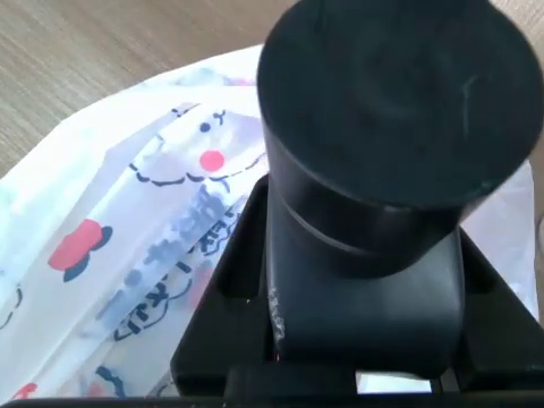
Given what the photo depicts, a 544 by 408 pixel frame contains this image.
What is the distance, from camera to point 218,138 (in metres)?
0.200

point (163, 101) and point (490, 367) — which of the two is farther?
point (163, 101)

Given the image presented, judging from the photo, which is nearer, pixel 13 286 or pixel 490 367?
pixel 490 367

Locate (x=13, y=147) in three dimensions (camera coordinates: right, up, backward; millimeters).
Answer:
(-165, 36, -251)

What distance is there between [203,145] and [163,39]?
0.458 ft

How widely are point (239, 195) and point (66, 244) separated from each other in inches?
3.65

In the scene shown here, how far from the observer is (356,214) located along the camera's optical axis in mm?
44

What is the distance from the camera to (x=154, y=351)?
20.7cm

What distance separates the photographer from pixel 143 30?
0.966 ft

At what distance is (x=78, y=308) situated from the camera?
190 mm

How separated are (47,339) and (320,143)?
19.0 cm

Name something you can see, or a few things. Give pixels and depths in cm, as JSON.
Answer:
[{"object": "black cylinder", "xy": [398, 102], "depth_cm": 4.4}, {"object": "shopping bag", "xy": [103, 261], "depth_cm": 19.6}]

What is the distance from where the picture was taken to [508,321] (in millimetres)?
73

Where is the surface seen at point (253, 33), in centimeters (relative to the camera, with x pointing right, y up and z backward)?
(-1.5, 13.9, -30.1)

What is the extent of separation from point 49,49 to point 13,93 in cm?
4.3

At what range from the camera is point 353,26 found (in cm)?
4.8

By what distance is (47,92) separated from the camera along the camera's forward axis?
0.268m

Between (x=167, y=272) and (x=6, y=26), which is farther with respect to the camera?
(x=6, y=26)
